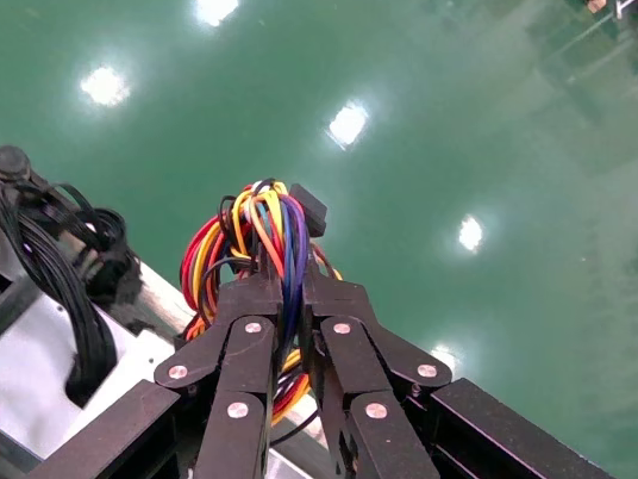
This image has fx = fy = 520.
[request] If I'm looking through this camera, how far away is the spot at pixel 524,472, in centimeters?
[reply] 8.3 cm
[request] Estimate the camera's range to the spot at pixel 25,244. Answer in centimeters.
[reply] 27.6 cm
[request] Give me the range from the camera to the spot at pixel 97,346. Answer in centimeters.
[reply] 28.4 cm
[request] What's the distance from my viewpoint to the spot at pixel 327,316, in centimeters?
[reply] 12.3 cm
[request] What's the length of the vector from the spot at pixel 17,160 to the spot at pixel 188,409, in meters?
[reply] 0.356 m
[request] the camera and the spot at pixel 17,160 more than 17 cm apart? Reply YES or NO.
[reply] YES
